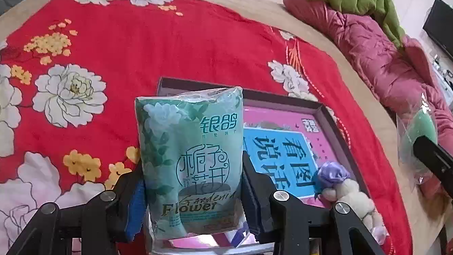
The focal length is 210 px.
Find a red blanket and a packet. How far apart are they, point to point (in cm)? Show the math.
Red blanket: at (44, 122), depth ≈ 19.8 cm
Packet: at (190, 134), depth ≈ 8.8 cm
Gap in the image plane ≈ 17.5 cm
Depth gap = 19.8 - 8.8 = 11.0 cm
Straight-line distance = √(gap in the image plane² + depth gap²) = √(17.5² + 11.0²) = 20.7 cm
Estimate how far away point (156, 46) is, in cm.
36.9
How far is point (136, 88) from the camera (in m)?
0.286
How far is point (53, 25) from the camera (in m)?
0.318
